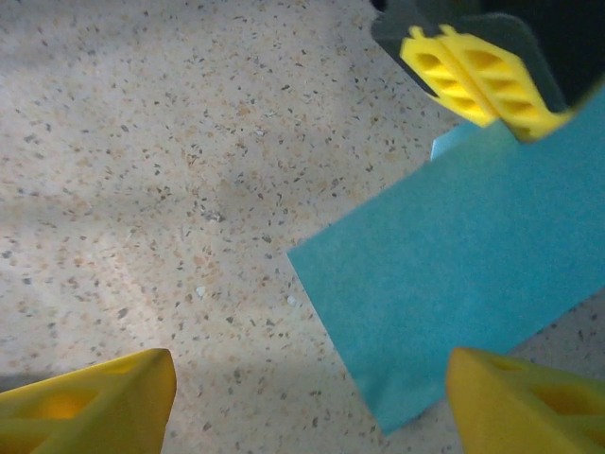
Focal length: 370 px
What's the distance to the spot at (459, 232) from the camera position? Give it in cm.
11.6

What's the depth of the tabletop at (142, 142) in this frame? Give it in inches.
7.1

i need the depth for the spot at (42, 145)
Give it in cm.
18.2

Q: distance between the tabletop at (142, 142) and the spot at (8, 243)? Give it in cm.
7.8

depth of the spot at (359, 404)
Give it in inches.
6.2

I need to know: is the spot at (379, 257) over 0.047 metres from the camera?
yes

